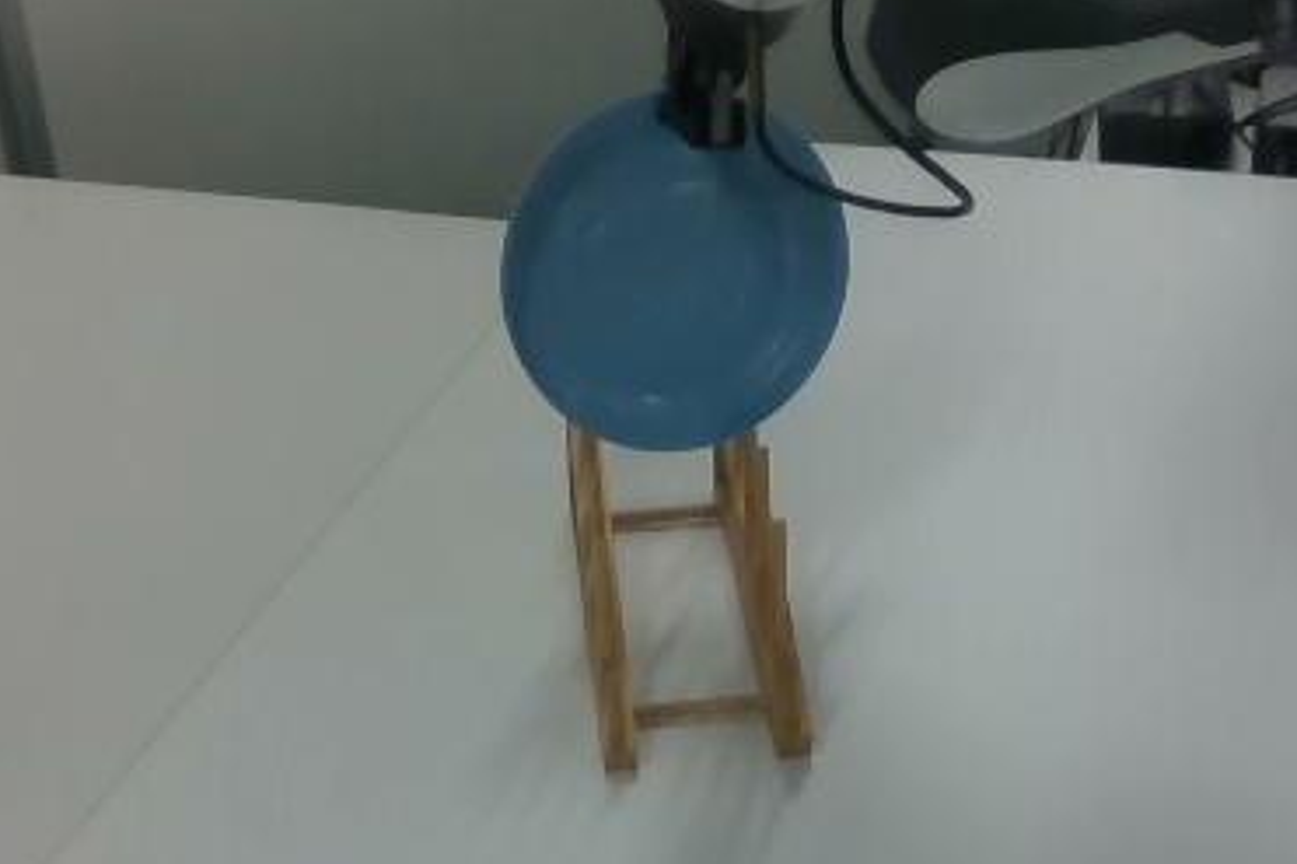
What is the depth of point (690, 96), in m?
1.114
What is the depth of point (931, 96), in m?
0.874
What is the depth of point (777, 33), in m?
1.027
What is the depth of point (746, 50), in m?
1.035
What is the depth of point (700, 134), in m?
1.069
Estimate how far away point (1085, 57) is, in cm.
84.7
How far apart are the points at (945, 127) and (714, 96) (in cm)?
19.8
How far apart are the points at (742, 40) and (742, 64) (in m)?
0.026
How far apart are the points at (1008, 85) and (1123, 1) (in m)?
0.053
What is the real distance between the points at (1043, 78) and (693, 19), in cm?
22.1
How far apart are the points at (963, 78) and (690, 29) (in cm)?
20.8
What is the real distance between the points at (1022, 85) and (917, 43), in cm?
4.5
